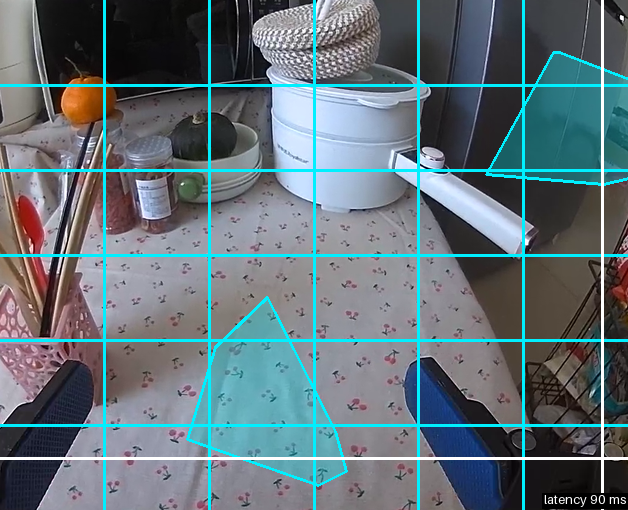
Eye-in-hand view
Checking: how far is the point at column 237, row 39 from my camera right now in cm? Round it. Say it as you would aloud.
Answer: fifty-eight centimetres
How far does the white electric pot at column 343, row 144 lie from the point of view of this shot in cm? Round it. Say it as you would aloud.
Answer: forty-five centimetres
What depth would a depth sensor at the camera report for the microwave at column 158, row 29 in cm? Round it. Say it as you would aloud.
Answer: fifty centimetres
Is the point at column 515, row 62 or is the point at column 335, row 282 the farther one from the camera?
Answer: the point at column 515, row 62
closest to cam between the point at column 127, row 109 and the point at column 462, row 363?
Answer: the point at column 462, row 363
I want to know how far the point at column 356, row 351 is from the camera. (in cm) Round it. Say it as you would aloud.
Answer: thirty-six centimetres
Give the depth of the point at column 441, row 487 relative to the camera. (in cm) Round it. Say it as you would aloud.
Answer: twenty-five centimetres
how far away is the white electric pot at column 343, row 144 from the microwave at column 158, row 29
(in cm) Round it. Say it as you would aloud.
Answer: thirty-eight centimetres
